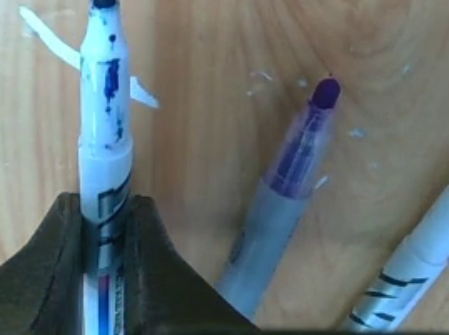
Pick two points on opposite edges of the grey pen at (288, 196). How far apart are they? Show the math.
Actual size ≈ 1.0 cm
Edge pixels: (261, 184), (306, 205)
Size in the image = √((306 − 261)² + (205 − 184)²) = 50 px
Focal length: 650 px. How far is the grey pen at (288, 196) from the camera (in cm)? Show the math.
Distance = focal length × actual size / size in the image = 650 × 1.0 / 50 = 13.0 cm
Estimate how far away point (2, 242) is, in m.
0.168
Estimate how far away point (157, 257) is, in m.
0.105
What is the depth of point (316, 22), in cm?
12.1
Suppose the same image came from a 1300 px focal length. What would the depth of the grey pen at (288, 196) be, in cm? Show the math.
Distance = focal length × actual size / size in the image = 1300 × 1.0 / 50 = 26.0 cm
